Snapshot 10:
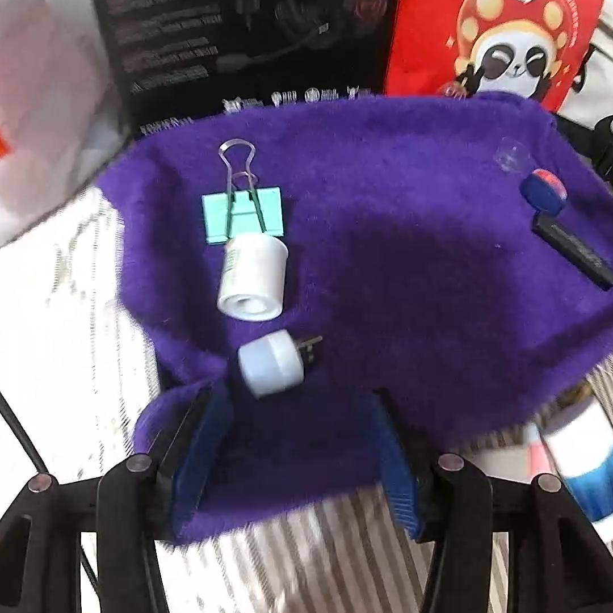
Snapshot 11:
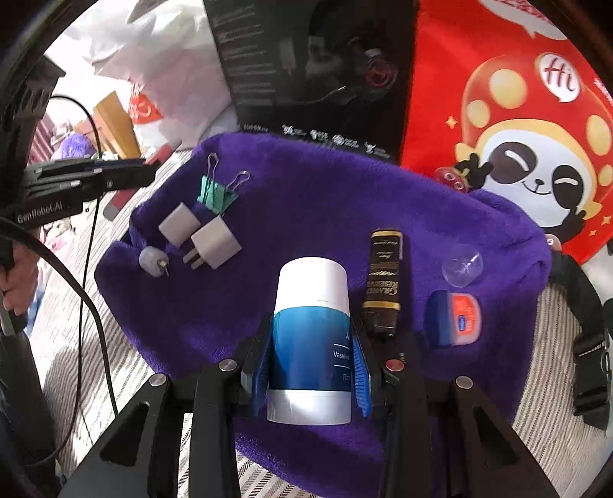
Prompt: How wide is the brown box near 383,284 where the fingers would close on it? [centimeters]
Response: Approx. 2.1 cm

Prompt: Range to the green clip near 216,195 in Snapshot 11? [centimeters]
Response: Approx. 19.7 cm

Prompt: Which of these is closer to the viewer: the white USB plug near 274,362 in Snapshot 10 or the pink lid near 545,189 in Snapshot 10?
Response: The white USB plug

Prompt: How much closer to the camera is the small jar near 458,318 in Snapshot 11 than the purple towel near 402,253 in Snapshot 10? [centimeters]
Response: 7.0 cm

